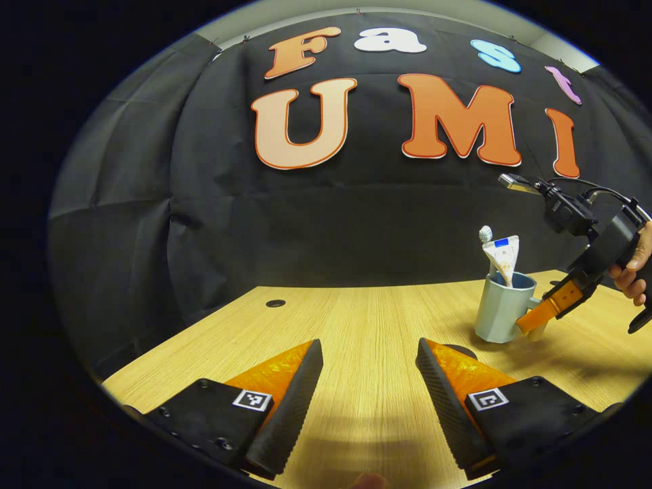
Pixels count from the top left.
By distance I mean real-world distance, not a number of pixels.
1. Between pixel (247,218) and pixel (392,245), how far is it?
41.2 cm.
2. Is it the case that pixel (461,267) lies farther from the camera than pixel (509,349)?
Yes.
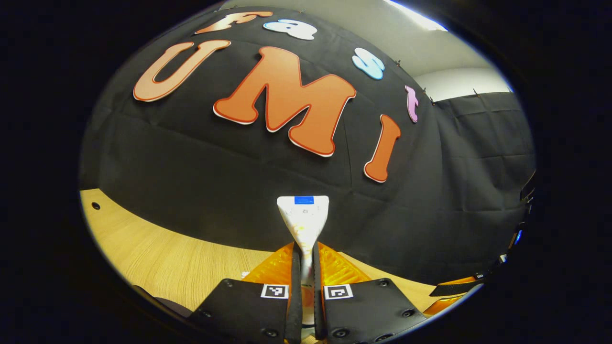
3. Between pixel (350,107) and pixel (226,156), how far is it?
43.9 cm.
4. Is it the case that pixel (350,107) lies farther from the camera than pixel (210,181)?
Yes.
